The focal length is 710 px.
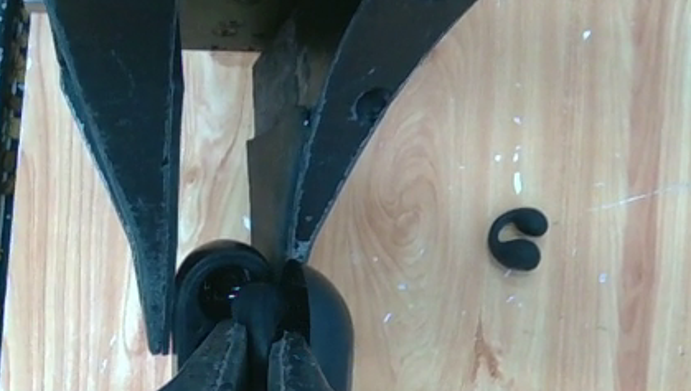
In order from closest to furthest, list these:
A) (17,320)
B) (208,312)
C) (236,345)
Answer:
1. (236,345)
2. (208,312)
3. (17,320)

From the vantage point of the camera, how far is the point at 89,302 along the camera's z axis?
28.5 centimetres

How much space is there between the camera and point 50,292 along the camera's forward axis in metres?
0.284

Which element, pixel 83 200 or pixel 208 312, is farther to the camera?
pixel 83 200

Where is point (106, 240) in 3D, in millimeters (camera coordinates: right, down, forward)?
(-100, 19, 289)

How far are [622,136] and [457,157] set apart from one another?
7.1 cm

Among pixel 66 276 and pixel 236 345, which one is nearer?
pixel 236 345

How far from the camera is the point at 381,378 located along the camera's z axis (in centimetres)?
29.3

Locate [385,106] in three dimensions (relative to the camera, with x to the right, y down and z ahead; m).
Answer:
(0.007, -0.017, 0.144)

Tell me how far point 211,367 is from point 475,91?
0.221 meters

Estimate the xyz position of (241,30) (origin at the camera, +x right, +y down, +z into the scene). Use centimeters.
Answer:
(-2.5, -3.9, 17.0)

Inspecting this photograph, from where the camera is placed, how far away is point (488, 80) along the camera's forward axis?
31.1 cm

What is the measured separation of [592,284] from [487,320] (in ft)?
0.156

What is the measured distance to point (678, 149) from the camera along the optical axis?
0.315 meters

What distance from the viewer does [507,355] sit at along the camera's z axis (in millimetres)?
299

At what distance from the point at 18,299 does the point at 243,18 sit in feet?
0.606

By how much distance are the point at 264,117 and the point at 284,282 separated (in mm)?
48

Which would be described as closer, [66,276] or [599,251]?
[66,276]

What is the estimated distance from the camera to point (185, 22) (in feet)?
0.533

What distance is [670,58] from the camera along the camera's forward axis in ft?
1.047

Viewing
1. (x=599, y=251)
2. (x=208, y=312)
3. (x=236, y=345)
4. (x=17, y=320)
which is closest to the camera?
(x=236, y=345)

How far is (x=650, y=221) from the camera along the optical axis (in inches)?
12.24

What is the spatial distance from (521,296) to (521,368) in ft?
0.100
